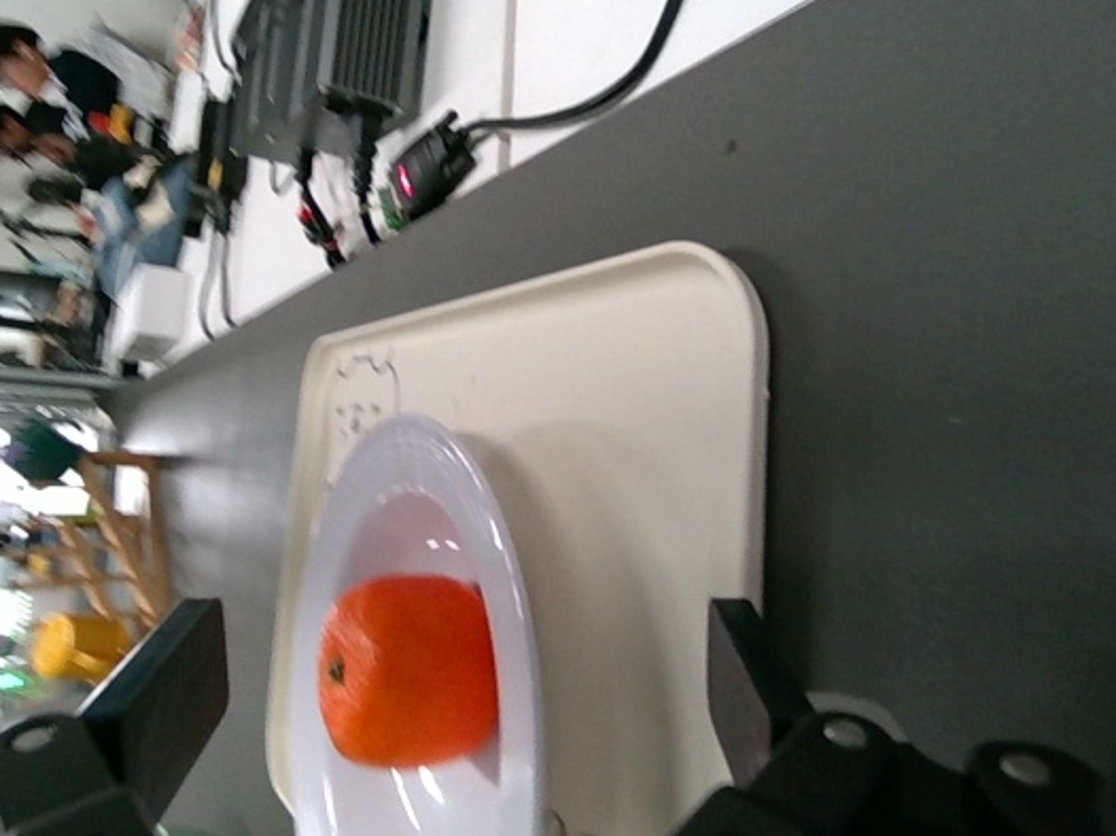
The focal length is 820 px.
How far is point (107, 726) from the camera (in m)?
0.12
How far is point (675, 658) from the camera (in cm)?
23.2
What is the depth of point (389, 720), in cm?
27.8
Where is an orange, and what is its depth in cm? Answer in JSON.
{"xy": [406, 652], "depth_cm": 28.1}
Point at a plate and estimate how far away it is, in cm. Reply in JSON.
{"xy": [410, 508], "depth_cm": 36.8}
